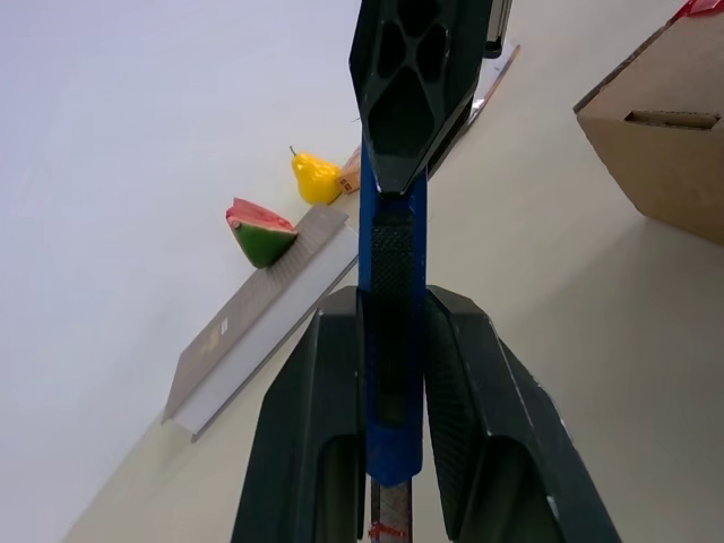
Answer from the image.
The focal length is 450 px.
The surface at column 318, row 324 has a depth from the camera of 3 inches.
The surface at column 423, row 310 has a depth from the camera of 4 inches.
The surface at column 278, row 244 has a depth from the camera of 20 inches.
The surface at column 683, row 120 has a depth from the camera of 5 inches.
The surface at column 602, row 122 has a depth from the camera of 7 inches.
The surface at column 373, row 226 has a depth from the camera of 4 inches.
